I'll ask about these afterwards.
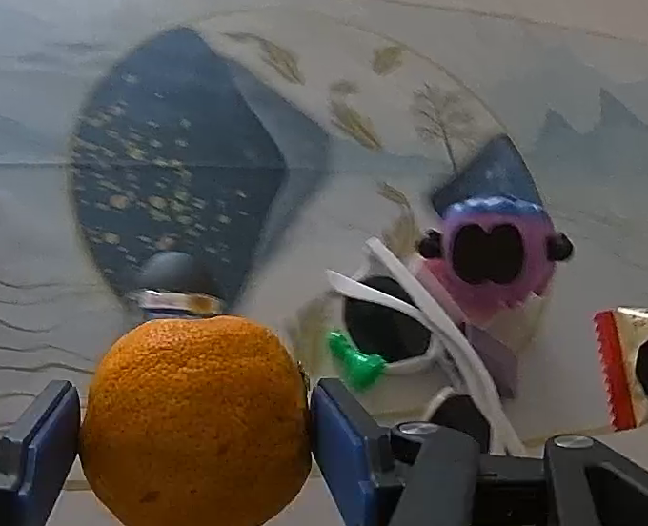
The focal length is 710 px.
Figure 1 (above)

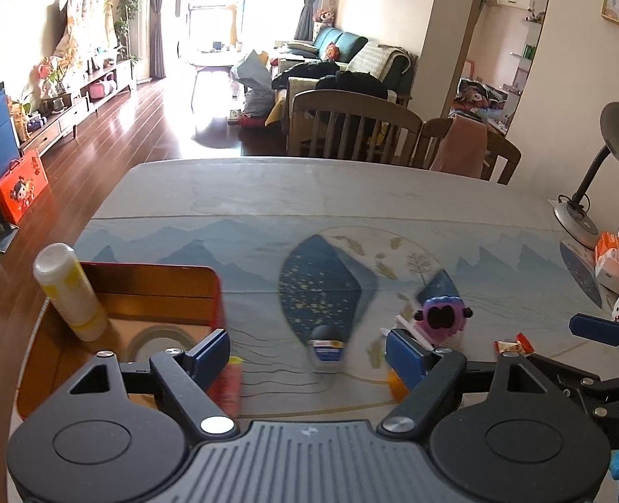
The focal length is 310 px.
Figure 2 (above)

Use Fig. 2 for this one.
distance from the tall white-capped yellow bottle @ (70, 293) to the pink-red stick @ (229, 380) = 17 cm
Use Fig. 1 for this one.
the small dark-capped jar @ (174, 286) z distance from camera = 28 cm
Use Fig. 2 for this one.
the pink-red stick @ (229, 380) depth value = 26 cm
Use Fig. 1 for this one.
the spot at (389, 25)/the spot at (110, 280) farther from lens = the spot at (389, 25)
